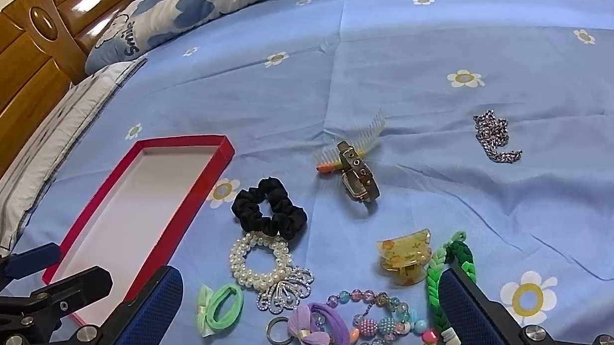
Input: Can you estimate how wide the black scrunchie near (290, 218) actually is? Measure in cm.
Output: 5.3 cm
